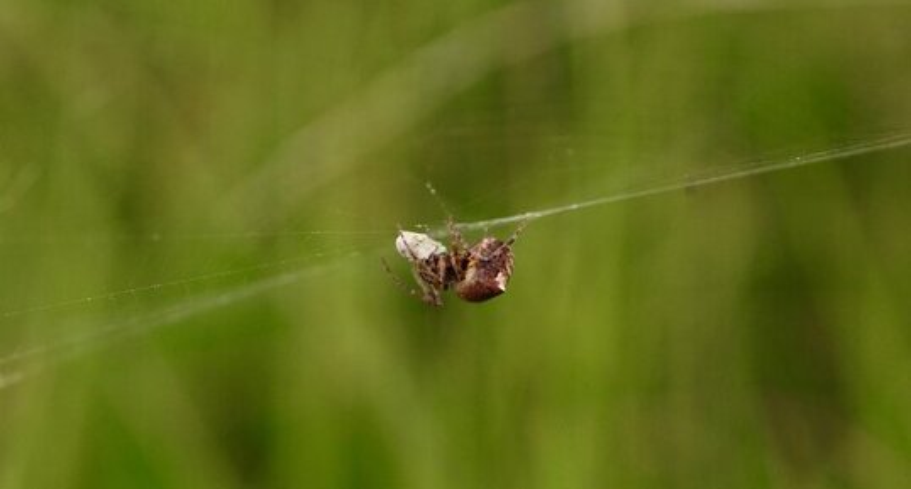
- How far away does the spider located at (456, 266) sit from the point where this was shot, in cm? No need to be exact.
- 16 cm.
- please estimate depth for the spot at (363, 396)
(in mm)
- 162 mm.
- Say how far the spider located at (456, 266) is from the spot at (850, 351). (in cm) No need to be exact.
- 4 cm.
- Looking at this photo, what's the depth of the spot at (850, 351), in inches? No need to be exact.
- 7 in.
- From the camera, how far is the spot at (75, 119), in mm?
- 175 mm.
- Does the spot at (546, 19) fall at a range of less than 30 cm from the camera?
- Yes.
